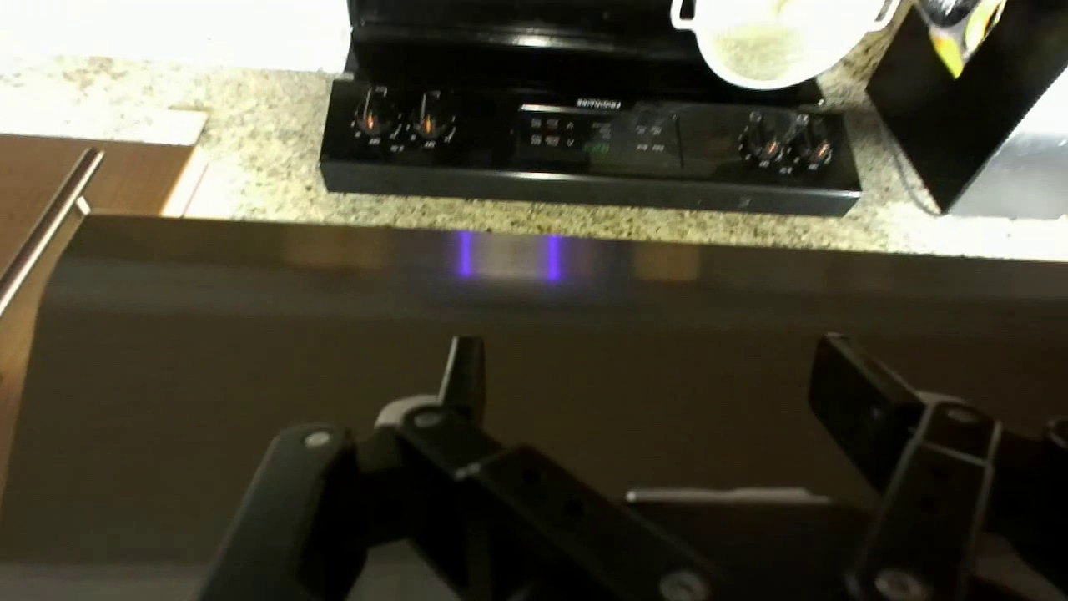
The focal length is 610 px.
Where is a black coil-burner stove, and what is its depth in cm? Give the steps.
Location: (543, 118)
Endpoints: (333, 88), (826, 112)
Size in pixels = sqrt((826 - 333)**2 + (112 - 88)**2) = 494 px
Real size ~ 73.7 cm
Depth = focal length * real size / size in pixels = 610 * 73.7 / 494 = 91.0 cm
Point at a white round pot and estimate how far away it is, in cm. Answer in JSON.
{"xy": [773, 42], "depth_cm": 88.8}
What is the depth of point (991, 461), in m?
0.105
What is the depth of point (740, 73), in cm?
89.1
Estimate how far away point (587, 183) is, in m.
0.847
